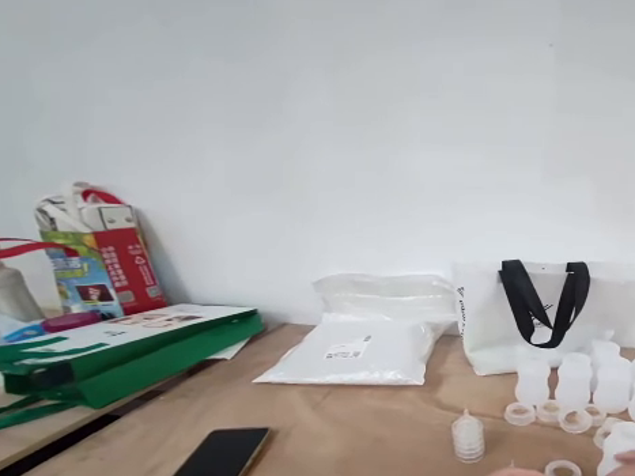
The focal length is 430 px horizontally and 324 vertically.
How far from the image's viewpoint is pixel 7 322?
3.467 ft

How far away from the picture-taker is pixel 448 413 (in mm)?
569

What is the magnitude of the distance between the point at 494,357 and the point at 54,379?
2.466 feet

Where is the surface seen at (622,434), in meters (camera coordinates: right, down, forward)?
(0.288, 0.257, 0.331)

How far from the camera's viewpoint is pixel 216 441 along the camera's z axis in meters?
0.622

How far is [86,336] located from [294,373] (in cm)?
34.6

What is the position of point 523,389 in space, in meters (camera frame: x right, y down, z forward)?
(0.277, 0.285, 0.542)

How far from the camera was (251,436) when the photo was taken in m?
0.615

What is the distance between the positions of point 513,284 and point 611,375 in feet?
0.748

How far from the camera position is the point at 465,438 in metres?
0.461

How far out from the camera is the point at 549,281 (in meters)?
0.553

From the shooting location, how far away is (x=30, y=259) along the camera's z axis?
45.50 inches

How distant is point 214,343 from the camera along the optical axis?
3.008 feet

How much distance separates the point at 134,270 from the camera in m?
1.069

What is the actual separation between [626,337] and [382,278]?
48.2 centimetres

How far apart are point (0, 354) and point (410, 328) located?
1.969ft

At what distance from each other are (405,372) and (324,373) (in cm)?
13.9

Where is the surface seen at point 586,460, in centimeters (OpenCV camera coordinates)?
(29.2, 34.1, 39.5)
